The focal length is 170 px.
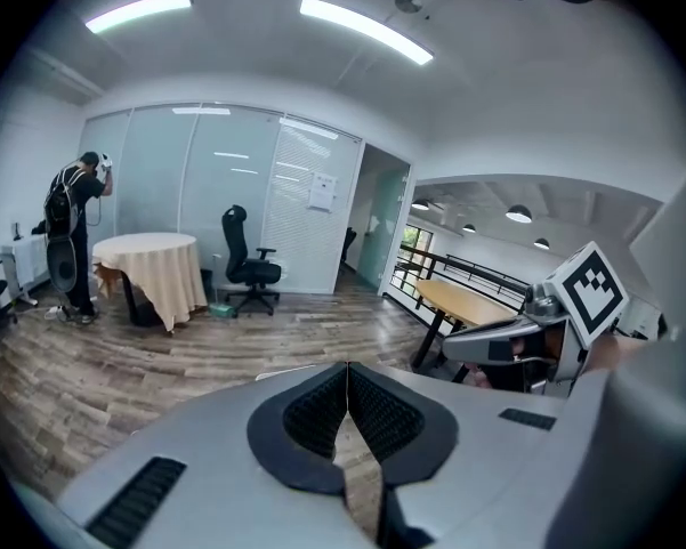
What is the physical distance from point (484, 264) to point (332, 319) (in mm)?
7124

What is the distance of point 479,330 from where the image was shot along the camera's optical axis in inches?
6.29

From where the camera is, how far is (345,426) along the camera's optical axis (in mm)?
829

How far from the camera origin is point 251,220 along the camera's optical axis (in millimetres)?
1967

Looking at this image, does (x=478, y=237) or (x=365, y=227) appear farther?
(x=478, y=237)

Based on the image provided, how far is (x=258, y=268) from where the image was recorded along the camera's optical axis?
1.703m

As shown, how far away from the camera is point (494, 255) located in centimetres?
548.8

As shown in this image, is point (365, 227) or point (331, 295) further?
point (365, 227)

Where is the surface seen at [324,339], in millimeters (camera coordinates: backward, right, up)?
(-1613, -179, -636)

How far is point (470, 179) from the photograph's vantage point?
1870mm

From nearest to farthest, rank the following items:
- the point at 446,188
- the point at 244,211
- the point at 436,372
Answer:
the point at 436,372 < the point at 244,211 < the point at 446,188

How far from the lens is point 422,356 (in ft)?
4.487

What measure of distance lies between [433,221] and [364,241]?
3.599m

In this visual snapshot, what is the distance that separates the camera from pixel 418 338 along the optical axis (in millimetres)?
1898

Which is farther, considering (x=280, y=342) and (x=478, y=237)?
(x=478, y=237)

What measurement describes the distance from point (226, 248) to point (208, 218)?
43.4cm

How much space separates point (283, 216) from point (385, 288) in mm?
2031

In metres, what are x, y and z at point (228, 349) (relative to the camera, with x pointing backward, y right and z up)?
(-1.179, -0.925, -0.606)

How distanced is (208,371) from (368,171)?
3938 mm

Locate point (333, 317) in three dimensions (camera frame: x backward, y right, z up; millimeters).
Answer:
(-2039, -111, -525)

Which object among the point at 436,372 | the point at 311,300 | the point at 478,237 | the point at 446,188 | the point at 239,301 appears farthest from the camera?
the point at 478,237

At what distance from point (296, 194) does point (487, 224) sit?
620.6 centimetres

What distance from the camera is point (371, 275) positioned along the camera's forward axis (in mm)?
3235
